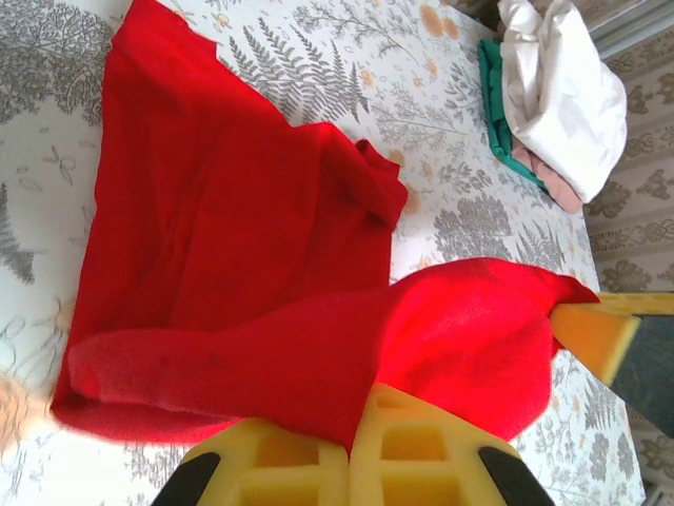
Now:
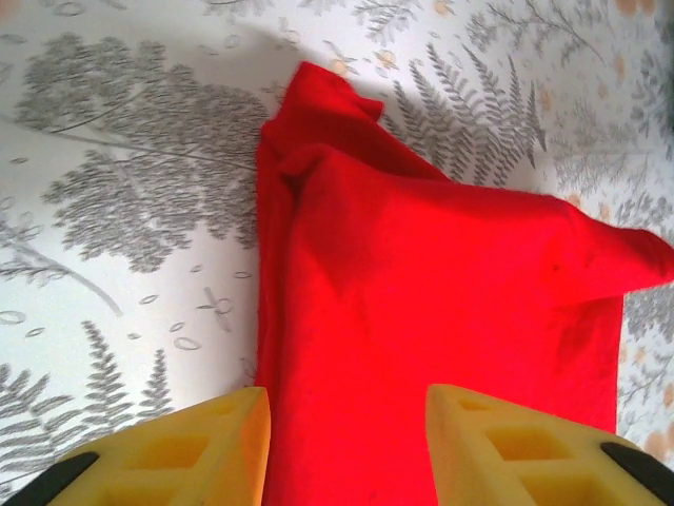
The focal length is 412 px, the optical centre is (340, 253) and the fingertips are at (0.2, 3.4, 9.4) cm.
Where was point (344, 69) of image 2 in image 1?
[183, 16]
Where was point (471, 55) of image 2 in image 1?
[297, 32]
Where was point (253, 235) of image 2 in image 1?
[97, 117]
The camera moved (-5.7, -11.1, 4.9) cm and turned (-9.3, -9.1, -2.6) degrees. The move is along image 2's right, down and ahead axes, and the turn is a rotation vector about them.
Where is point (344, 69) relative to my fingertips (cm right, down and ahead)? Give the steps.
Same point in image 1: (183, 16)
Lens distortion: small
With the camera's turn undone = (183, 16) rotated by (9.3, 9.1, 2.6) degrees = (254, -75)
Parallax in y = -75 - 69 = -144 px
Pixels from centre = -75 - 253 = -328 px
Depth = (focal length × move down - pixels from centre × move ahead) / parallax = (412 × (-11.1) - (-328) × 4.9) / (-144) = (-4573.2 - (-1607.2)) / (-144) = -2966 / (-144) = 20.6 cm
Right of the camera = (x - centre x) × depth / focal length = (344 - 340) × 20.6 / 412 = 0.2 cm
Down from the camera = (y - centre y) × depth / focal length = (69 - 253) × 20.6 / 412 = -9.2 cm
Offset = (right, down, depth) - fingertips = (0.2, -9.2, 20.6) - (0.2, 3.4, 9.4) = (0.0, -12.6, 11.2) cm
Between the fingers? no
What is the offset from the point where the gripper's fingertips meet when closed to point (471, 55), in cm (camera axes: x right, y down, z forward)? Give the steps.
Same point in image 1: (297, 32)
Lens distortion: small
With the camera's turn undone = (297, 32) rotated by (9.3, 9.1, 2.6) degrees = (374, -63)
Parallax in y = -63 - 55 = -118 px
Pixels from centre = -63 - 253 = -316 px
Depth = (focal length × move down - pixels from centre × move ahead) / parallax = (412 × (-11.1) - (-316) × 4.9) / (-118) = (-4573.2 - (-1548.4)) / (-118) = -3024.8 / (-118) = 25.6 cm
Right of the camera ≈ 8.2 cm
Down from the camera ≈ -12.5 cm
Offset = (right, down, depth) - fingertips = (8.2, -12.5, 25.6) - (0.2, 3.4, 9.4) = (8.0, -15.9, 16.2) cm
Between the fingers? no
